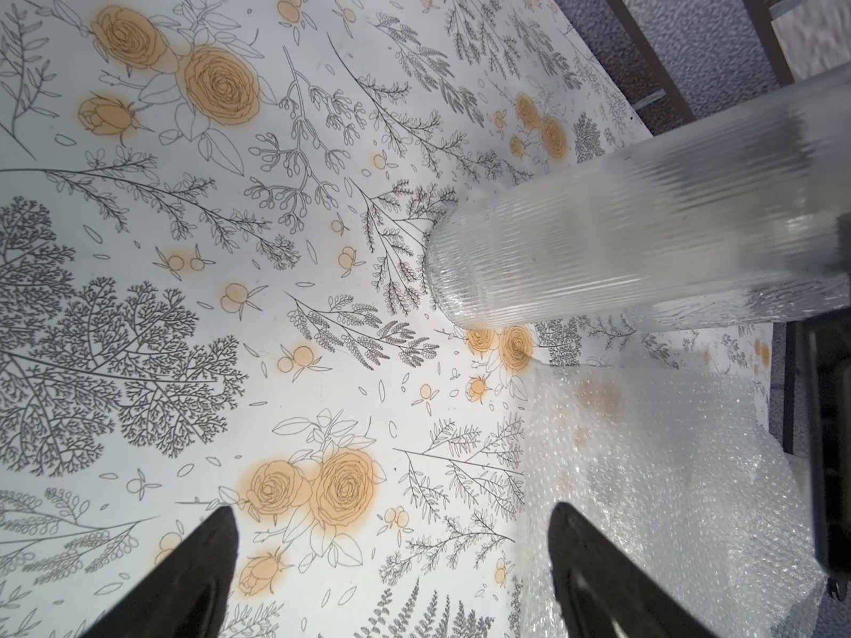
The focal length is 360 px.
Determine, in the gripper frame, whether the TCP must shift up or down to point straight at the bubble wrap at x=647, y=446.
Move down.

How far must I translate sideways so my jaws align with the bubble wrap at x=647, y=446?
Estimate: 285 mm right.

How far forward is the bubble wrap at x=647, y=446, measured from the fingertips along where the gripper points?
The bubble wrap at x=647, y=446 is 229 mm ahead.

